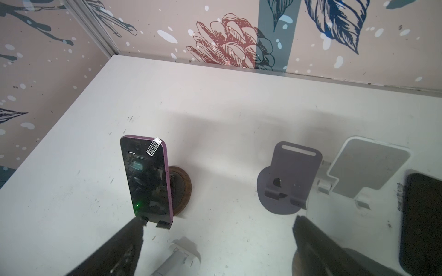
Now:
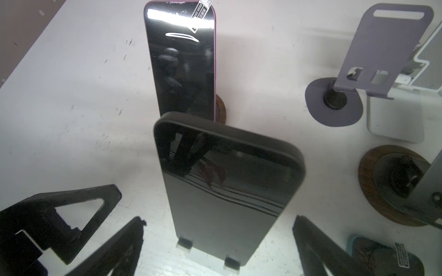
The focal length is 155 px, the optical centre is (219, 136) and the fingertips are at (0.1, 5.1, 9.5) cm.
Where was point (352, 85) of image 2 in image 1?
[278, 190]
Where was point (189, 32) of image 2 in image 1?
[147, 155]
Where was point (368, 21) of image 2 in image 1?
[279, 150]
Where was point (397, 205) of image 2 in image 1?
out of view
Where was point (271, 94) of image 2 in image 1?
[229, 176]
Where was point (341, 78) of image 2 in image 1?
[269, 183]
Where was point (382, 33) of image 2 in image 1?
[290, 160]
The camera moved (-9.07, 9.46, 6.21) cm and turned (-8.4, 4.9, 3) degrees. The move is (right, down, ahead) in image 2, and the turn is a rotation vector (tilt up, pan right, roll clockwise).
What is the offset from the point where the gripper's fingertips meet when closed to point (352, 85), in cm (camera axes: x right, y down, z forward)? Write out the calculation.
Same point in image 1: (278, 190)
Lens distortion: small
With the camera's turn undone = (278, 190) rotated by (8.4, -4.9, -3) degrees = (263, 162)
Shift in x = 263 - 352 = -89 px
Pixels from centre = 263 - 219 = 44 px
Depth = (focal length * move right - pixels from centre * move ahead) / shift = (155 * (-9.07) - 44 * 6.21) / (-89) = (-1405.85 - 273.24) / (-89) = -1679.09 / (-89) = 18.9 cm
Right of the camera: about 16.2 cm
Down from the camera: about -5.7 cm
Offset = (right, down, depth) - fingertips = (16.2, -5.7, 18.9) - (0.1, 5.1, 9.5) = (16.1, -10.8, 9.4) cm
Would the fingertips close on that exact spot? no
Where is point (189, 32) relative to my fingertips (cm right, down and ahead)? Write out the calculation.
Same point in image 1: (147, 155)
Lens distortion: small, but non-square pixels can throw off triangulation
Depth: about 15.3 cm
Right of the camera: about -3.0 cm
Down from the camera: about -9.6 cm
Offset = (right, down, depth) - fingertips = (-3.0, -9.6, 15.3) - (0.1, 5.1, 9.5) = (-3.1, -14.7, 5.8) cm
Would the fingertips close on that exact spot? no
